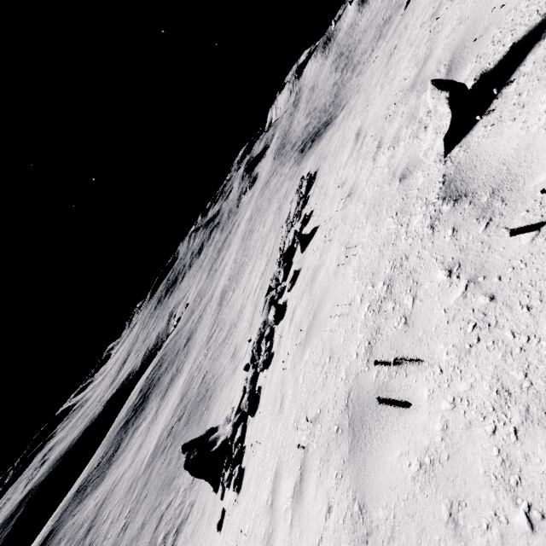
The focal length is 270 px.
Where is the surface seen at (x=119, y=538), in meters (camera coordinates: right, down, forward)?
(-13.12, 22.65, 23.27)

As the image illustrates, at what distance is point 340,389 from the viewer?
2.91 meters

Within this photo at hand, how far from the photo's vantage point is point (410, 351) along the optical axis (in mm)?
2096

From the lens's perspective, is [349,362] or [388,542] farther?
[349,362]

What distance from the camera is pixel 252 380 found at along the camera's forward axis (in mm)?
9930

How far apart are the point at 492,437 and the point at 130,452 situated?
2083 inches

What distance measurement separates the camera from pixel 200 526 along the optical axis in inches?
506

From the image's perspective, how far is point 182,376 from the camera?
134 ft

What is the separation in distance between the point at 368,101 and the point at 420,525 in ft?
39.2

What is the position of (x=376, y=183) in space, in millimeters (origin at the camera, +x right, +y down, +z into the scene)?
(1784, -1535, 4699)

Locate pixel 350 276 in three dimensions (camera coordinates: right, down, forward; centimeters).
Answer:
(115, 6, 405)

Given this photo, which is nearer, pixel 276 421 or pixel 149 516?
pixel 276 421

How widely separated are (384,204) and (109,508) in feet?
144

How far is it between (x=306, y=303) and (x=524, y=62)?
15.3ft

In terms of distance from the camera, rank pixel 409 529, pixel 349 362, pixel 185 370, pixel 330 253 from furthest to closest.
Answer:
pixel 185 370
pixel 330 253
pixel 349 362
pixel 409 529

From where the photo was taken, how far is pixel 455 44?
3.86 m

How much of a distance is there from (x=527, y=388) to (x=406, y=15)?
17.1 m

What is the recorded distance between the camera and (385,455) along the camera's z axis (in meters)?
1.91

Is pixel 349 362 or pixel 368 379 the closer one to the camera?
pixel 368 379

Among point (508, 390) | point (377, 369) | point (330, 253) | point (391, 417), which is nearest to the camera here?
point (508, 390)

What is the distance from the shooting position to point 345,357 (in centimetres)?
312

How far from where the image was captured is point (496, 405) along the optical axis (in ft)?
4.38

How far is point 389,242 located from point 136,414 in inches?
2552
